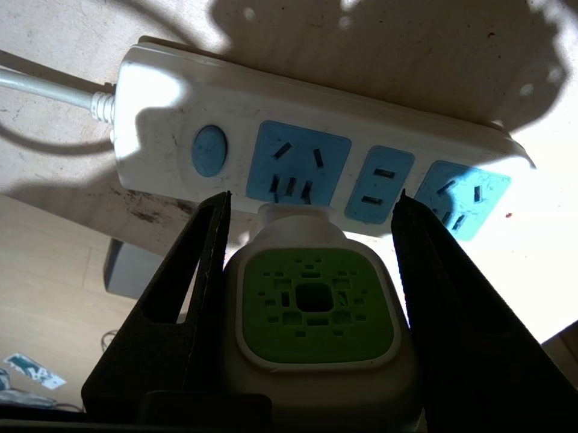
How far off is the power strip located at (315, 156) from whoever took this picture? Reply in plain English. Depth: 15.0 cm.
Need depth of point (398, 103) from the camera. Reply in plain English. That's 16.5 cm.
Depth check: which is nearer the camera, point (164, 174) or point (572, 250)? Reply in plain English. Point (164, 174) is closer to the camera.
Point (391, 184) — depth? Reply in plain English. It's about 15.7 cm away.
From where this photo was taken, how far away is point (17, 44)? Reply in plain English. Maybe 15.1 cm.
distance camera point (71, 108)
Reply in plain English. Approximately 16.7 cm.
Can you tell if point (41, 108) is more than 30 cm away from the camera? nope
